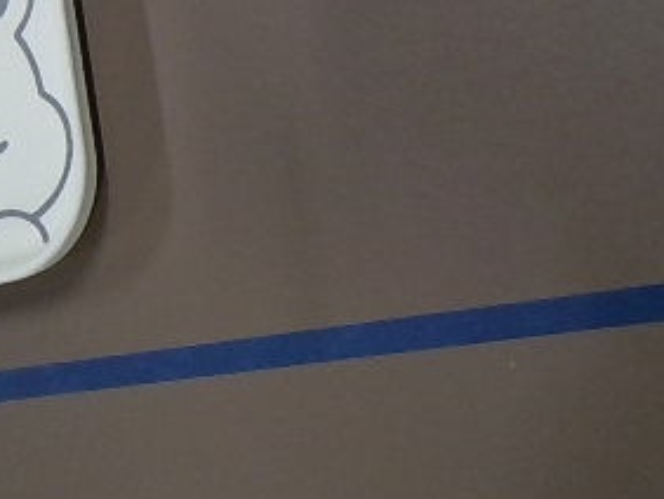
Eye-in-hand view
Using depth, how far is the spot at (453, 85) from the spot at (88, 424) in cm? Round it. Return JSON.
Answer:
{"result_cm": 16}
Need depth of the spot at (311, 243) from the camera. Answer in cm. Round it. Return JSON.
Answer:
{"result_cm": 33}
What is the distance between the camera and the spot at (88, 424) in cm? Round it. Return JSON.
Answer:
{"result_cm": 36}
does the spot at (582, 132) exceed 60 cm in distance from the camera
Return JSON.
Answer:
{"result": false}
